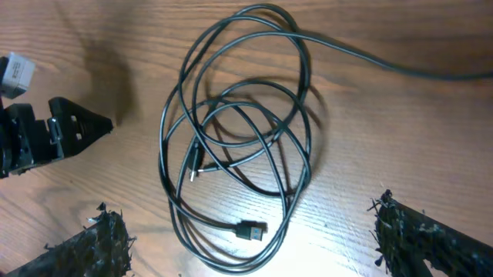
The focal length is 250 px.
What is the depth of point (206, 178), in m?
0.290
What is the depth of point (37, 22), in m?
0.434
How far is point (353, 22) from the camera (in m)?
0.231
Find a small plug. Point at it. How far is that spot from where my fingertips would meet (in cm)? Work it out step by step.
Where the fingertips would meet: pixel (243, 229), depth ≈ 9.5 cm
Small plug: pixel (249, 230), depth ≈ 25.9 cm
Ahead = object depth − fingertip depth = 25.9 − 9.5 = 16.4 cm
Right of the fingertips ≈ 0.5 cm
Down from the fingertips ≈ 6.2 cm
Total distance = √(ahead² + right² + down²) = √(16.4² + 0.5² + 6.2²) = 17.5 cm
